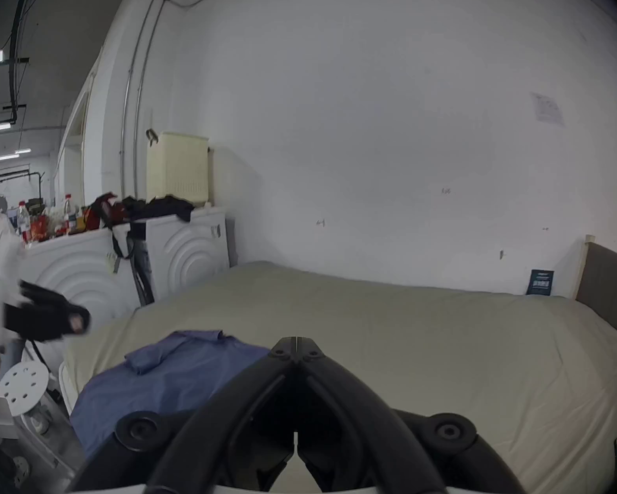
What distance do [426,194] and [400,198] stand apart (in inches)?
5.18

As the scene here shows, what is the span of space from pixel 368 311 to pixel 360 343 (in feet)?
0.661

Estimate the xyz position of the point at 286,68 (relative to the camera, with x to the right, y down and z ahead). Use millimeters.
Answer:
(-121, -1083, 1062)

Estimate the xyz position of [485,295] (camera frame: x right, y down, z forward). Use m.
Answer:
(0.835, 0.232, 0.820)

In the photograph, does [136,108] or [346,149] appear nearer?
[346,149]

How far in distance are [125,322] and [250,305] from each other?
1.639 feet

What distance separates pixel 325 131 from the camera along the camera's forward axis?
1.084m

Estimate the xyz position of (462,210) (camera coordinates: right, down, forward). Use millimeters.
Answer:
(739, -170, 901)

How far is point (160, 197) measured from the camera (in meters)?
1.008

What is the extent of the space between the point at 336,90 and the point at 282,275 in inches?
40.73

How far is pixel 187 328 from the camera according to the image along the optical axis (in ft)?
2.088

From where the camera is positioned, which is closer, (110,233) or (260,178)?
(110,233)

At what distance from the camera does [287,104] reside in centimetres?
112.3

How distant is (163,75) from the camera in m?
1.337

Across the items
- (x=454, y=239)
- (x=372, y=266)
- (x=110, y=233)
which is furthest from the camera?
(x=372, y=266)

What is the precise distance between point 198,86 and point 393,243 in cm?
184.1

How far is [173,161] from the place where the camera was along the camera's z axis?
43.77 inches

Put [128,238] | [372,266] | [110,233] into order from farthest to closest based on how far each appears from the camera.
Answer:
[372,266]
[128,238]
[110,233]

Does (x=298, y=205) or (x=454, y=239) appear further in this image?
(x=298, y=205)

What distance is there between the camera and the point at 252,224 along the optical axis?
55.48 inches

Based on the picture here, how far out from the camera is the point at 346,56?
36.16 inches

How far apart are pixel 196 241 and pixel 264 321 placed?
676 millimetres

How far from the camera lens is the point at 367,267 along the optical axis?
3.796 ft
